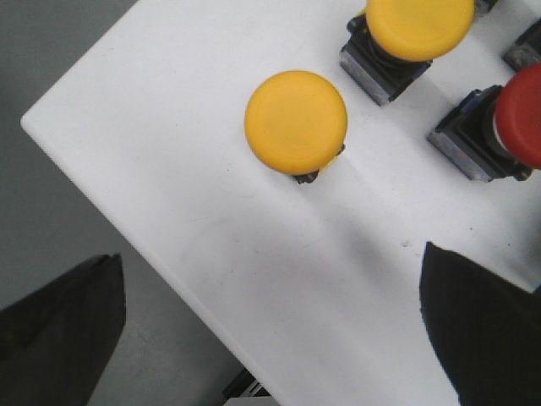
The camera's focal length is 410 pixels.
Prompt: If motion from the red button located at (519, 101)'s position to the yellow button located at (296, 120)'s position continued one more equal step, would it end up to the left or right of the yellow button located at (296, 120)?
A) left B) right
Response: A)

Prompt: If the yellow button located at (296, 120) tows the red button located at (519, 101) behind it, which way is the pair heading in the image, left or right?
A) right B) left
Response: B)

